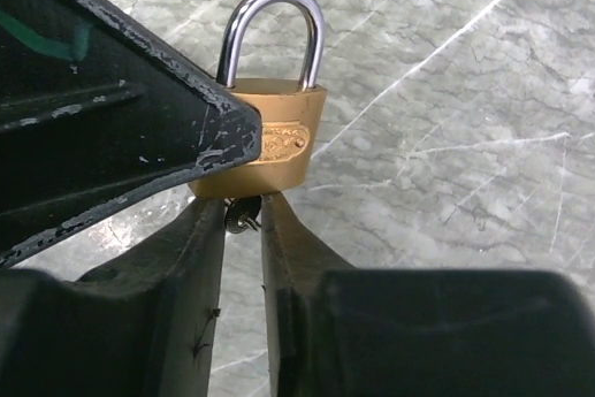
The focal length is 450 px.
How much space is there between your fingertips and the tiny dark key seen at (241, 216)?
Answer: 1.3 cm
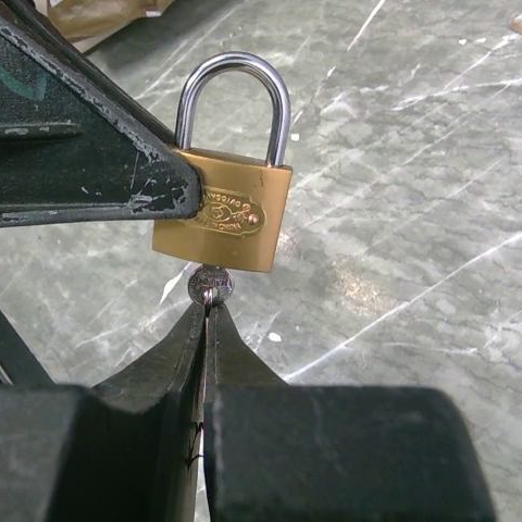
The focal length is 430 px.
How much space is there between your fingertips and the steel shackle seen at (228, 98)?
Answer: 24.4 cm
